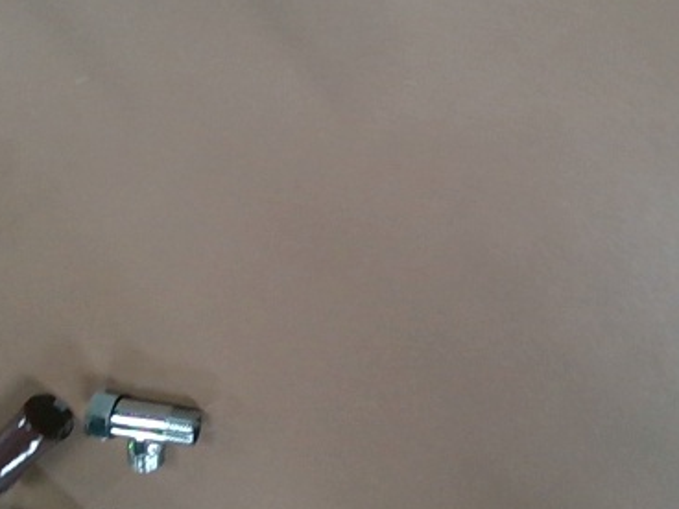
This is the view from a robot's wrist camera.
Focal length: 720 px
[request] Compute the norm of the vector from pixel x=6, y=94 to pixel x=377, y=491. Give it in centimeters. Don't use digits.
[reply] twenty-eight centimetres
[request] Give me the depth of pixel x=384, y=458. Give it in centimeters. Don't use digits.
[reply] thirty-eight centimetres
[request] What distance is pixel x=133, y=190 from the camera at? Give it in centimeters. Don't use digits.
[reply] thirty-six centimetres
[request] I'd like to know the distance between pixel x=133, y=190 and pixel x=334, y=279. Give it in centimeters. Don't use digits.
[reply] eleven centimetres
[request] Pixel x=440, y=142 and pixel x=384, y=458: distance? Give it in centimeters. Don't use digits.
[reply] seventeen centimetres
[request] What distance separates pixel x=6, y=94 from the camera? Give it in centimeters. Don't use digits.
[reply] thirty-five centimetres
